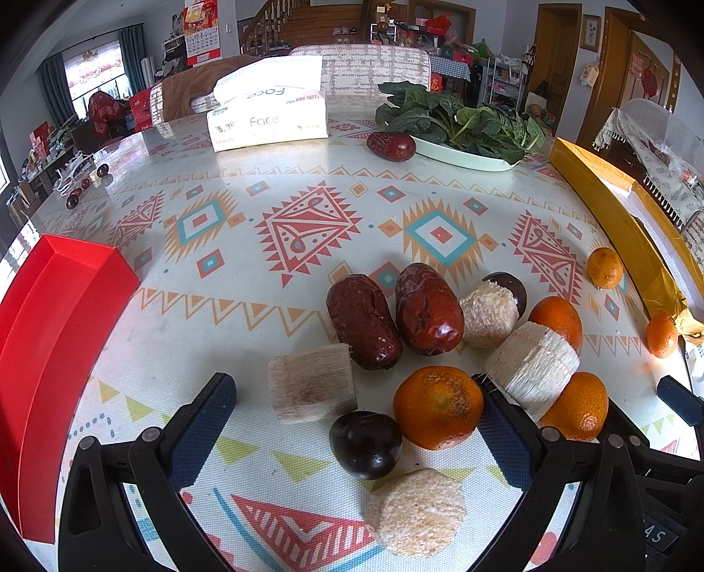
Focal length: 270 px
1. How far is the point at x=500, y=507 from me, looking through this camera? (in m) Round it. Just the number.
0.08
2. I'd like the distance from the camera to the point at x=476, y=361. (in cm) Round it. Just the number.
12
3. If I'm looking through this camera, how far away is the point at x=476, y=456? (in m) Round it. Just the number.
0.09
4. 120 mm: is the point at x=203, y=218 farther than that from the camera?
yes
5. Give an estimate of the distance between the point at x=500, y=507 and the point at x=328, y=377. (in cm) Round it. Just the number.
10
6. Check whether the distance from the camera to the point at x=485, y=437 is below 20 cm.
yes
